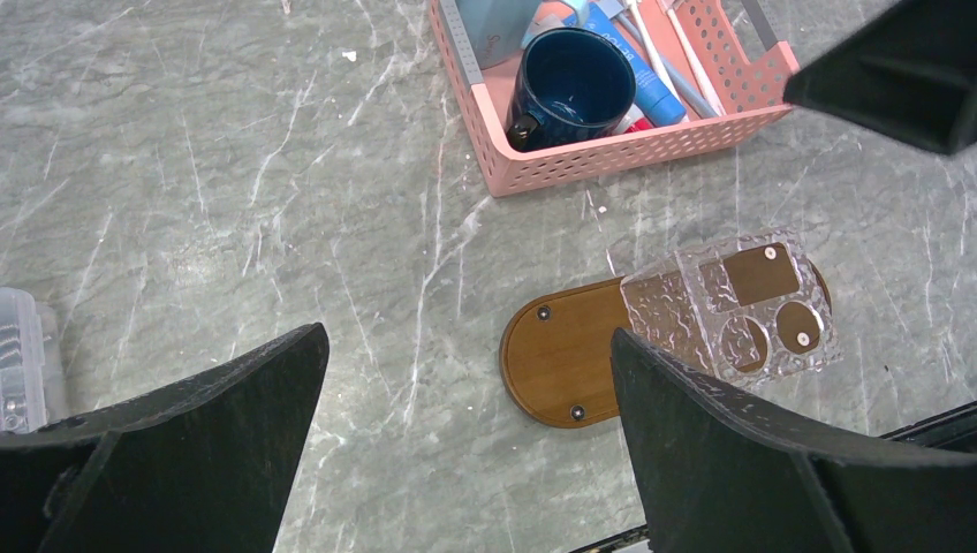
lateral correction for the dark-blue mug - Right
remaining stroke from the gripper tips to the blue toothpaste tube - 33.7 cm
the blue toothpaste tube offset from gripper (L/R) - Right: 15.9 cm
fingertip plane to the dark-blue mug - 31.8 cm
